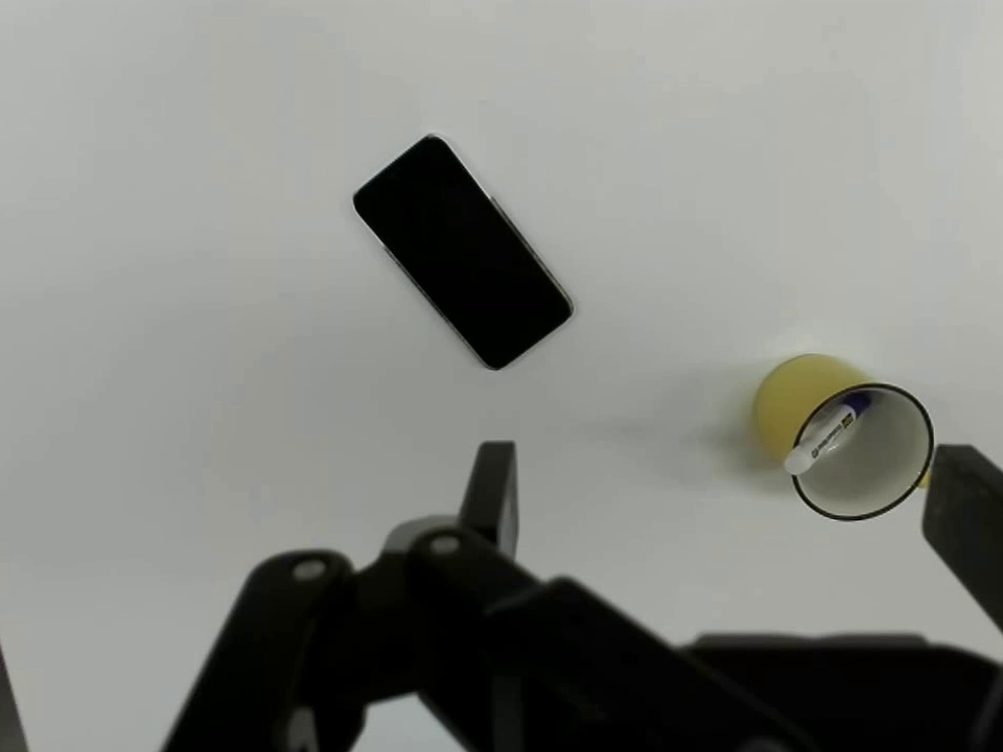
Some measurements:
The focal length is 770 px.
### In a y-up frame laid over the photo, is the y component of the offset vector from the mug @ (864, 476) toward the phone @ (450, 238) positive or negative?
positive

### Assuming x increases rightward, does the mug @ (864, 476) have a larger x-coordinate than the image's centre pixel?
yes

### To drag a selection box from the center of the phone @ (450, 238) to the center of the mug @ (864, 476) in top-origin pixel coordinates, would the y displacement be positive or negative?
positive

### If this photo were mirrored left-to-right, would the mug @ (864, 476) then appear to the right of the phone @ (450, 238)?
no

